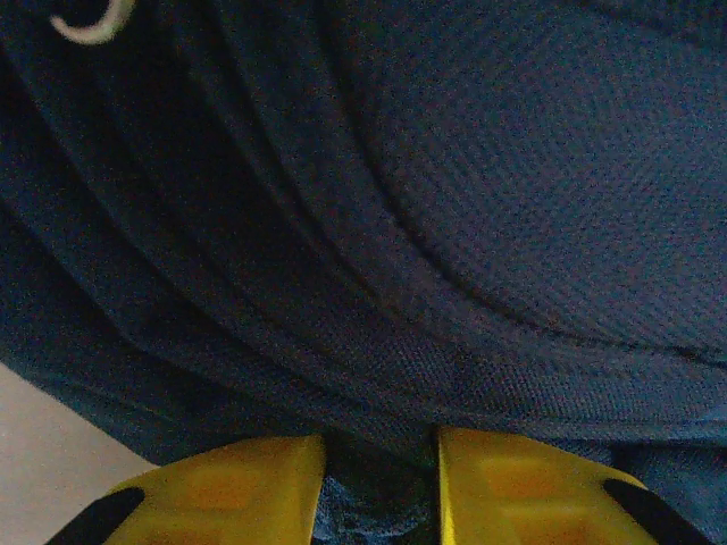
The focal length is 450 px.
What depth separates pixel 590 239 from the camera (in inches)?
2.36

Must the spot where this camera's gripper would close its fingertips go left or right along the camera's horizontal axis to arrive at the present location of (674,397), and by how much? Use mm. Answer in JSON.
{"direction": "right", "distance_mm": 50}

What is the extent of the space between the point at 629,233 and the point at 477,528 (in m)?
0.043

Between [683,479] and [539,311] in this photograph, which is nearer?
[539,311]

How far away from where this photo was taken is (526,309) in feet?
0.202

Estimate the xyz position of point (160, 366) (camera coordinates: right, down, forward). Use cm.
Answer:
(-3.4, 1.6, 7.5)

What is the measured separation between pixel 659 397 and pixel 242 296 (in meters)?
0.069

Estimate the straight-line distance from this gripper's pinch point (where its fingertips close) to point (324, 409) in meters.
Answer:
0.027

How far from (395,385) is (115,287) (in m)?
0.045

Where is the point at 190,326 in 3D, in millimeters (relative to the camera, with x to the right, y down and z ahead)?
(-27, 9, 70)

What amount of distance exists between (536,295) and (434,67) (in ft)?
0.107

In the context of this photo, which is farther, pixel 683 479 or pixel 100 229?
pixel 683 479

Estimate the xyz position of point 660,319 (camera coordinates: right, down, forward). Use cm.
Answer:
(4.2, 0.7, 6.3)

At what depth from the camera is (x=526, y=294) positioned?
6.1 centimetres

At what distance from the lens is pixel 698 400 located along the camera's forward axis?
7.4cm

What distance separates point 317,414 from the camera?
7.1cm

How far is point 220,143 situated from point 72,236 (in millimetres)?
28

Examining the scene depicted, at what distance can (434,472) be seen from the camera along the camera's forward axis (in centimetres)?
8.1

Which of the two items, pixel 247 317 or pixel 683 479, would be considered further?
pixel 683 479

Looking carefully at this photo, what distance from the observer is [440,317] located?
6.1 centimetres

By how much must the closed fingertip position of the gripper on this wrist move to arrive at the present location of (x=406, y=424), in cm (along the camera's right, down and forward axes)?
(0.6, -0.9, -1.8)

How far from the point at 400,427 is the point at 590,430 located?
0.032 metres

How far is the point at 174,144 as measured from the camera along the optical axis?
61 millimetres

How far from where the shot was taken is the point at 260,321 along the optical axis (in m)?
0.066
